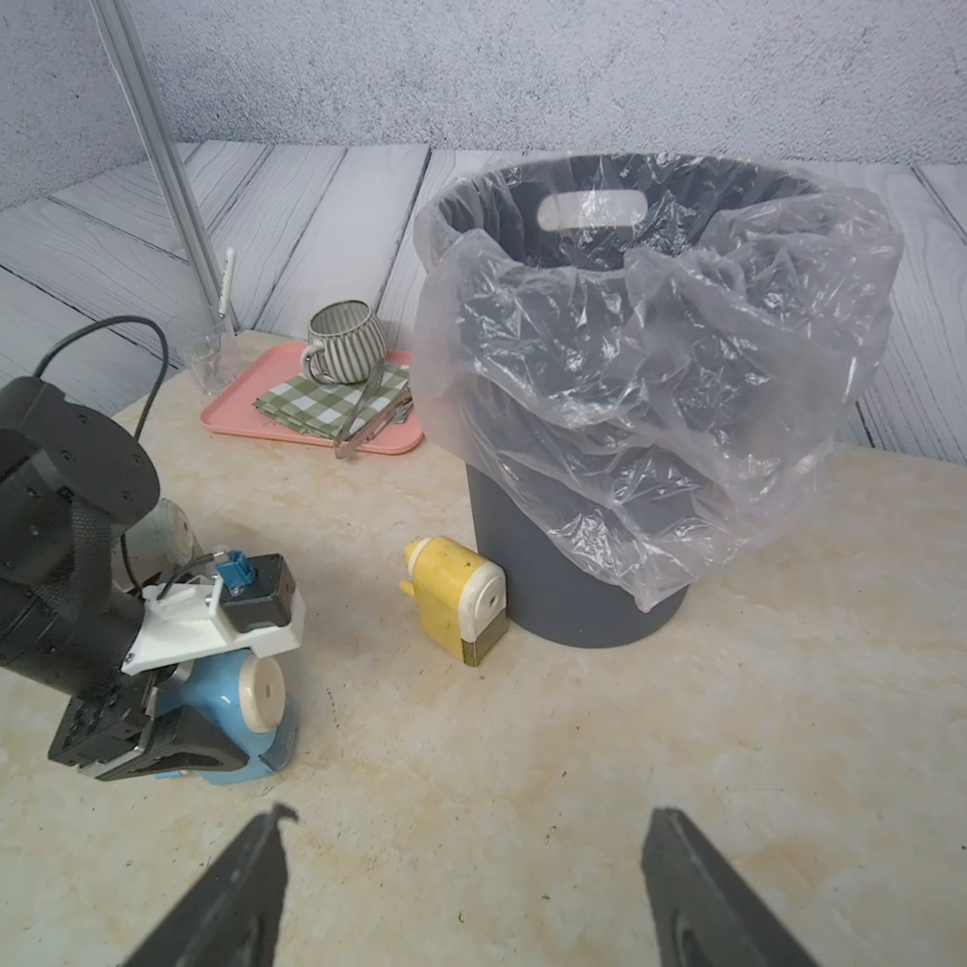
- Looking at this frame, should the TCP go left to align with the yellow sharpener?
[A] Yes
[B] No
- [A] Yes
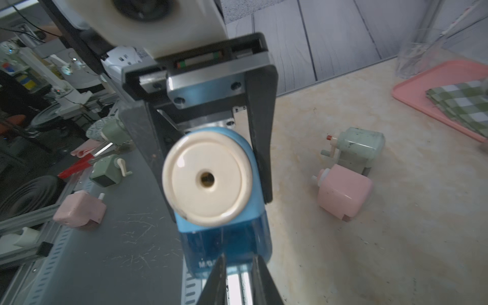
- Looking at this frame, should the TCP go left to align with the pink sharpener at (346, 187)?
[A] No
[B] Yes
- [A] No
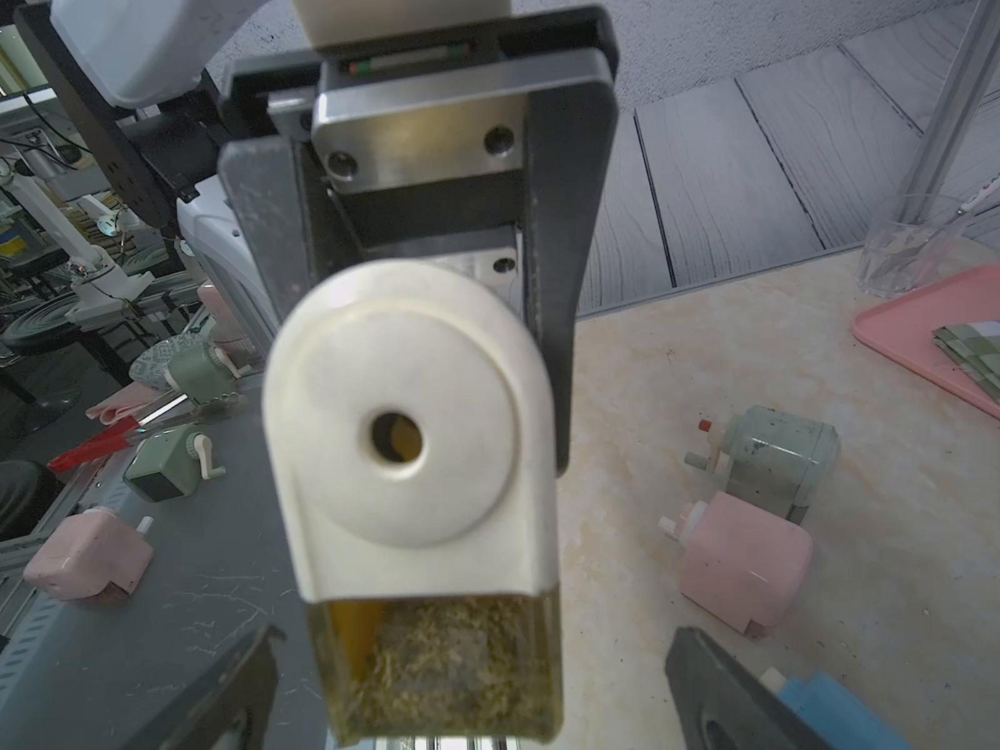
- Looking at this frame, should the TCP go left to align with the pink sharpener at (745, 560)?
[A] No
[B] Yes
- [A] No
